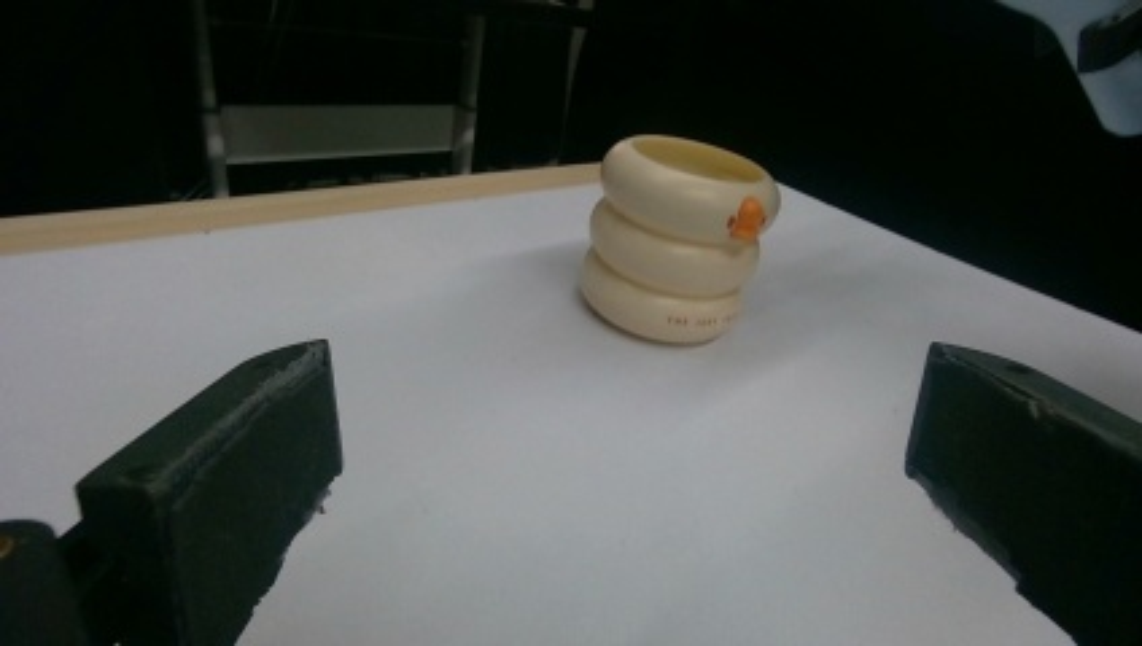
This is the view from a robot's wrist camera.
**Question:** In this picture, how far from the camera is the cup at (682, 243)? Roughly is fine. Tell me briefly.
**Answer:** The depth of the cup at (682, 243) is 31 centimeters.

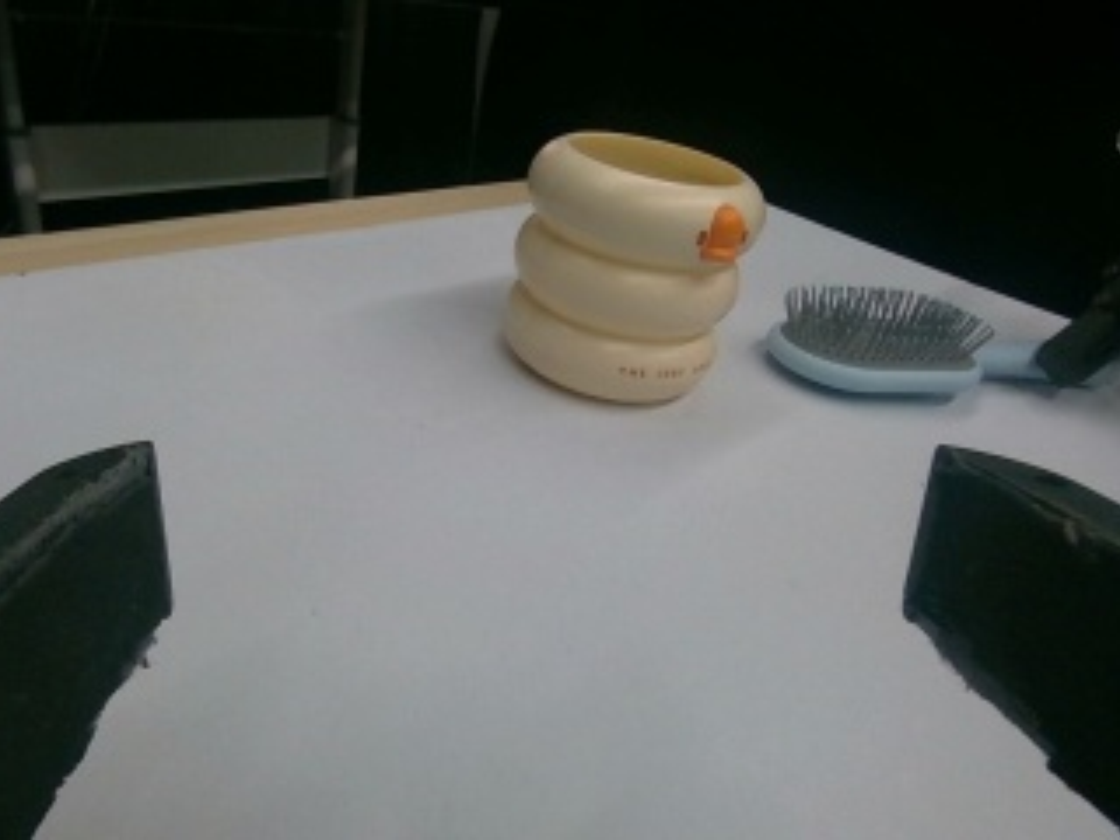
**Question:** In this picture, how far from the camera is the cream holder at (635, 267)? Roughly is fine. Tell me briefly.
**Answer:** The depth of the cream holder at (635, 267) is 31 centimeters.

